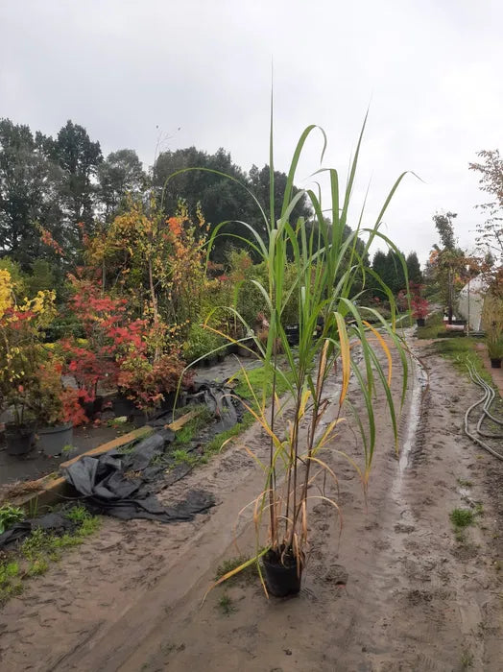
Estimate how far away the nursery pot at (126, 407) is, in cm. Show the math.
Edges: (112, 407), (136, 407)
True size ≈ 28.9 cm
Size in pixels = 136 − 112 = 24 px
Focal length ≈ 440 px
Depth = focal length × true size / size in pixels = 440 × 28.9 / 24 = 529.8 cm
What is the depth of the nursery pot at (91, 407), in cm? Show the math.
Edges: (95, 397), (94, 420)
True size ≈ 27.3 cm
Size in pixels = √((95 − 94)² + (420 − 397)²) = 23 px
Depth = focal length × true size / size in pixels = 440 × 27.3 / 23 = 522.3 cm
